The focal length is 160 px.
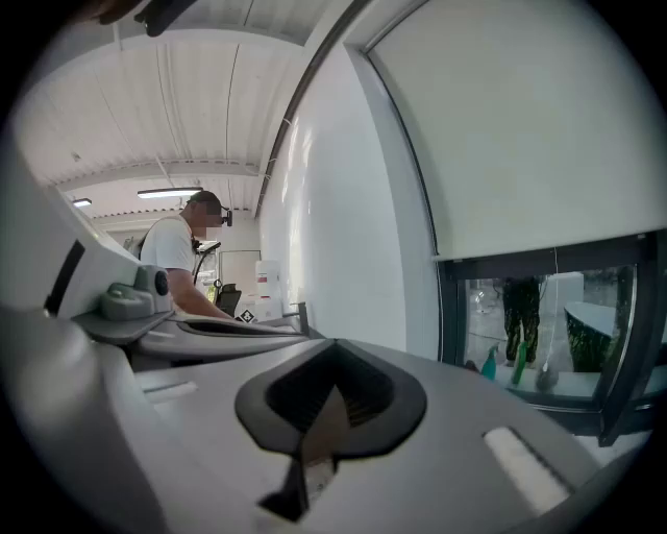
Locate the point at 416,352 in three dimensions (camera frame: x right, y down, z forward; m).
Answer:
(0.252, 0.272, 0.425)

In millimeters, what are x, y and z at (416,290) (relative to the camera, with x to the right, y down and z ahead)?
(243, 76, 441)

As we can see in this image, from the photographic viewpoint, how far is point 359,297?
1.851 feet

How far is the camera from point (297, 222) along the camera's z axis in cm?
112.5

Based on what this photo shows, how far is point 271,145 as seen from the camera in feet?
5.45

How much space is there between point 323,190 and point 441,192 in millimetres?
548

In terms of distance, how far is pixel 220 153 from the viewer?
177.2 centimetres

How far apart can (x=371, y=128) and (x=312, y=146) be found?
0.60m

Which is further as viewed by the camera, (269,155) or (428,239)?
(269,155)

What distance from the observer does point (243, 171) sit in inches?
85.99

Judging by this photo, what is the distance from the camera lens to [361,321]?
558 millimetres

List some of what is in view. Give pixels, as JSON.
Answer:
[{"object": "blind", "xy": [541, 125]}, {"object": "bare glass", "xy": [541, 323]}]

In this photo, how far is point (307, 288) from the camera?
1.00m

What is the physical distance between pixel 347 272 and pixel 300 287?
606 mm

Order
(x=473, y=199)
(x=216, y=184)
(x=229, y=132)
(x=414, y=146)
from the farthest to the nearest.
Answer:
(x=216, y=184)
(x=229, y=132)
(x=414, y=146)
(x=473, y=199)

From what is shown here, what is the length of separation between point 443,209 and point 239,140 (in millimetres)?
2566

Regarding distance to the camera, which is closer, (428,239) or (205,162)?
(428,239)

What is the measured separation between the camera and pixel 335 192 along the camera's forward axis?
67.2cm
